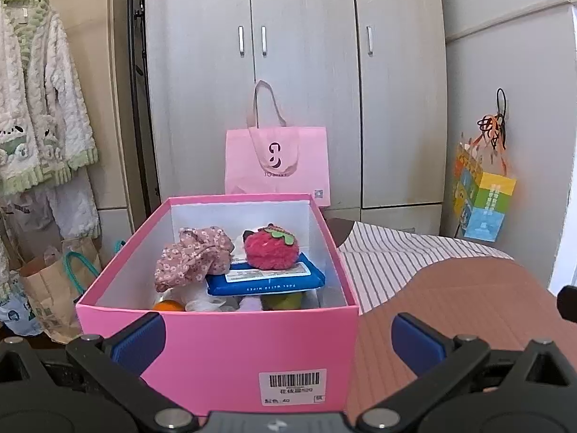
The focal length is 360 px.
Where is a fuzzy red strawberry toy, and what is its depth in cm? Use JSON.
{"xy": [271, 249], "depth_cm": 37.3}
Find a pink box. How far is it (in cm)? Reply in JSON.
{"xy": [224, 358], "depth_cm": 23.6}
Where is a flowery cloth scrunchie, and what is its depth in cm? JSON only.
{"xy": [195, 261], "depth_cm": 32.6}
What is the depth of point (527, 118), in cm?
71.6
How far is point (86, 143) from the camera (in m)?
1.069
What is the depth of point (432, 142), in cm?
118.0
